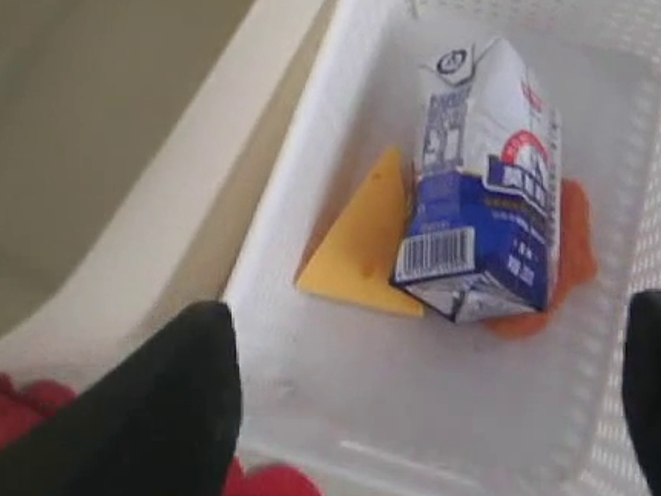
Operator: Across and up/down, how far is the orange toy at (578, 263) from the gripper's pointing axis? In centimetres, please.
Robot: 6.4cm right / 7.8cm down
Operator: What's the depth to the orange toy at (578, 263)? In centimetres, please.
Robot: 30.3cm
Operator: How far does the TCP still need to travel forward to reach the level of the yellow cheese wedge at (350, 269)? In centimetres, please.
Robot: 15.7cm
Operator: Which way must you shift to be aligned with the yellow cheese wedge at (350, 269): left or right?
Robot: left
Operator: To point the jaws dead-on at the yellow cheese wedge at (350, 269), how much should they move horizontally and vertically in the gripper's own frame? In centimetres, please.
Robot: 2.7cm left / 7.5cm down
